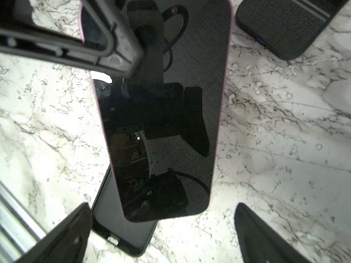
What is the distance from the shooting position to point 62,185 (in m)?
0.192

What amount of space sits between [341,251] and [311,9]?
215mm

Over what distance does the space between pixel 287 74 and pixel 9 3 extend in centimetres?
21.2

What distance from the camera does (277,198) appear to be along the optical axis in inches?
6.86

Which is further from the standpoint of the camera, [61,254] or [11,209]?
[11,209]

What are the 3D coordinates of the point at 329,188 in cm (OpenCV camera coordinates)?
(14.6, 5.1, 17.0)

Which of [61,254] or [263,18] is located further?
[263,18]

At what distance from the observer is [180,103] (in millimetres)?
95

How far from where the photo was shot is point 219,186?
17.8 centimetres

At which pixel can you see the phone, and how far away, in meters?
(158,107), 0.095 meters

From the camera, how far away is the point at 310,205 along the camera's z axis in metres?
0.172

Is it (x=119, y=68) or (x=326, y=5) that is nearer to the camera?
(x=119, y=68)

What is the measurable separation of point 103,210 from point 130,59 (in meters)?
0.179

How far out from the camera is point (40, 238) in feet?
0.653

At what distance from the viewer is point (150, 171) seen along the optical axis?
11.6 centimetres

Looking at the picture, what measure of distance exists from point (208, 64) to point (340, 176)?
17.8 centimetres

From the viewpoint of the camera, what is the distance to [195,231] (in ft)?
0.600

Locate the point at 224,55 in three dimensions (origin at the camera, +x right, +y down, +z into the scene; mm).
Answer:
(25, -37, 84)
